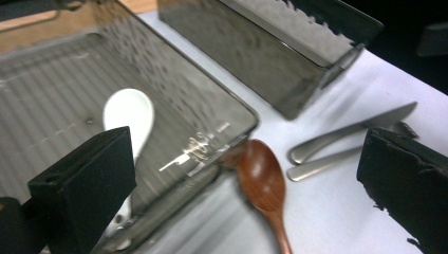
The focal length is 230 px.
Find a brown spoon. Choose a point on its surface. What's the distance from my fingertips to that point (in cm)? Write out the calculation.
Where the fingertips would meet: pixel (243, 142), depth ≈ 11.4 cm
Brown spoon: pixel (260, 175), depth ≈ 19.9 cm
Forward = object depth − fingertip depth = 19.9 − 11.4 = 8.5 cm
Right of the fingertips ≈ 2.2 cm
Down from the fingertips ≈ 3.4 cm
Straight-line distance = √(forward² + right² + down²) = √(8.5² + 2.2² + 3.4²) = 9.4 cm
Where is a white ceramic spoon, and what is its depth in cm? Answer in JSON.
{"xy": [128, 108], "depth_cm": 20.7}
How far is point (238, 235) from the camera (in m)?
0.183
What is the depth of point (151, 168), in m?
0.202
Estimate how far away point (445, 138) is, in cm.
28.6
